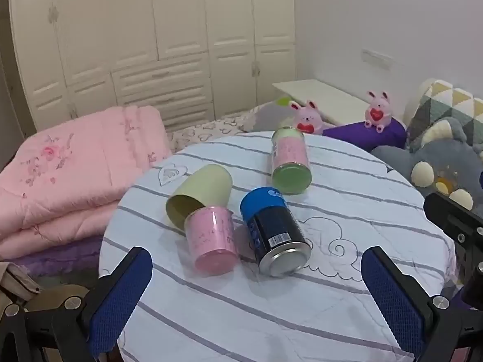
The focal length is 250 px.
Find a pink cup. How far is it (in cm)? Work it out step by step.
Location: (209, 227)
Endpoints: (206, 207), (216, 275)
Apparent size = √((216 − 206)² + (275 − 207)²) = 69 px
Actual size ≈ 8.7 cm
Distance from the camera = focal length × actual size ÷ apparent size = 250 × 8.7 ÷ 69 = 31.5 cm
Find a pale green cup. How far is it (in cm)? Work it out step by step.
Location: (209, 186)
Endpoints: (166, 212), (232, 177)
Apparent size = √((232 − 166)² + (212 − 177)²) = 75 px
Actual size ≈ 11.7 cm
Distance from the camera = focal length × actual size ÷ apparent size = 250 × 11.7 ÷ 75 = 39.0 cm
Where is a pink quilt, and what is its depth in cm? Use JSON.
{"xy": [58, 193], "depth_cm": 68.7}
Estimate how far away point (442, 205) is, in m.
0.12
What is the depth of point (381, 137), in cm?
90.5
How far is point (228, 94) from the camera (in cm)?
209.8
